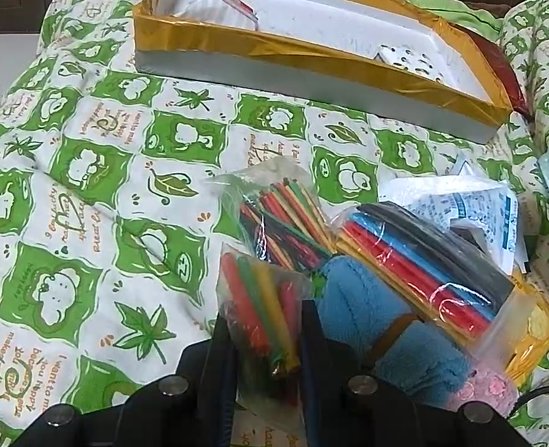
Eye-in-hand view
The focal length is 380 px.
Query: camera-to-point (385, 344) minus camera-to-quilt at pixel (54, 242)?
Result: -2.2 cm
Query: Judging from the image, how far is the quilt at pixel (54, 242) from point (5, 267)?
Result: 2.8 cm
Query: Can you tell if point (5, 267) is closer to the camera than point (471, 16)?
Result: Yep
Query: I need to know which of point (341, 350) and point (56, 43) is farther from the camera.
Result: Point (56, 43)
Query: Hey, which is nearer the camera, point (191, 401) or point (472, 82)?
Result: Point (191, 401)
